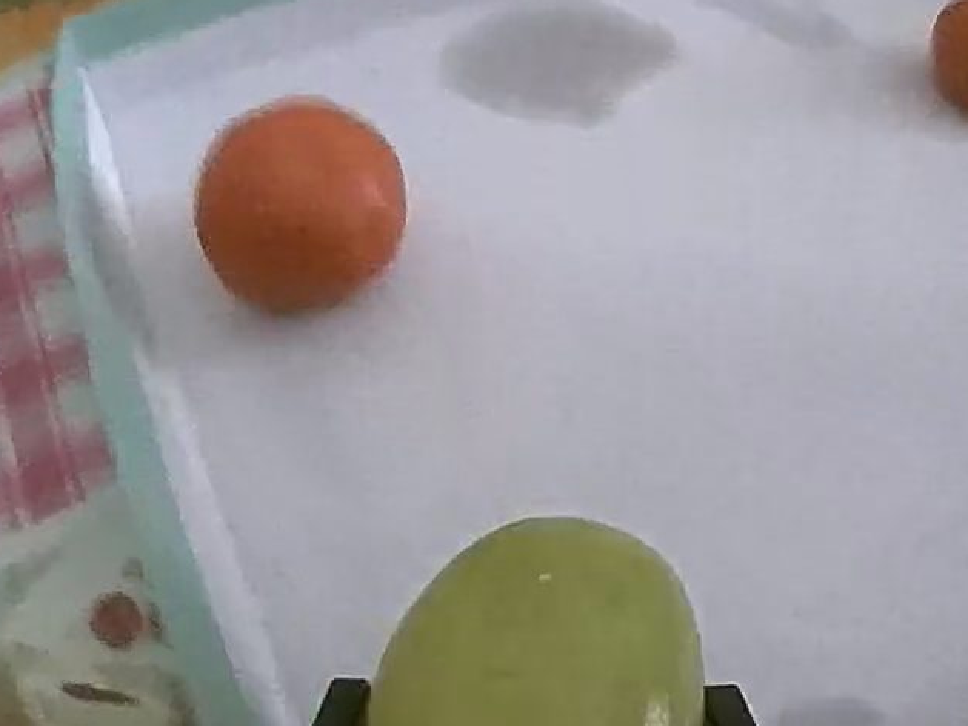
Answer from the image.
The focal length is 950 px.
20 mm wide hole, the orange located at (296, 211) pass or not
No

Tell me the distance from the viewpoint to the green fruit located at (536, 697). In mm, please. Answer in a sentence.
Seen from the camera, the green fruit located at (536, 697) lies at a depth of 89 mm.

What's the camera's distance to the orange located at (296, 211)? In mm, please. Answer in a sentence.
From where the picture was taken, the orange located at (296, 211) is about 153 mm away.

